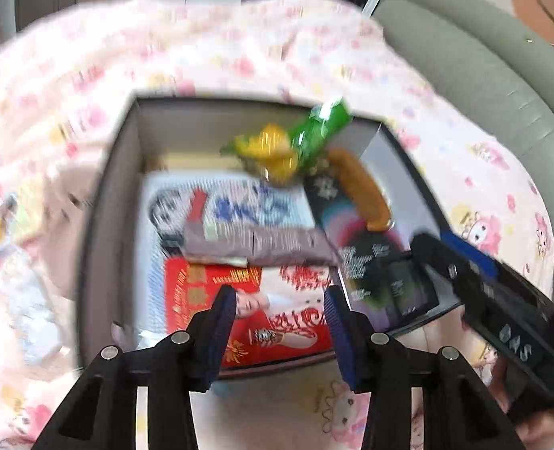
Query: camera to point <240, 138> distance pls
Report lengths in cm. Return JSON.
Result: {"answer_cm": 26.9}
Query: How far away does point <233, 147> sit from the point where this was shot? Report lengths in cm. Return JSON.
Result: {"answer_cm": 25.8}
Query: Who's closer to the camera, point <229, 395> or point <267, 61>? Return JSON.
Result: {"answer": "point <229, 395>"}
Query: Is point <139, 226> more in the foreground than point <458, 192>? Return JSON.
Result: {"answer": true}
Query: Using depth, how far is point <458, 192> from point <229, 395>? Report lengths in cm. Return JSON.
Result: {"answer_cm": 40.5}
Query: How far away does point <264, 406> sit from the point where this was shot? Report lengths in cm. Return JSON.
Result: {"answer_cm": 17.4}
Query: Roughly how far is point <264, 406> from point <233, 147> in the actual scene? Report lengths in cm. Return JSON.
Result: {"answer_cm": 26.2}
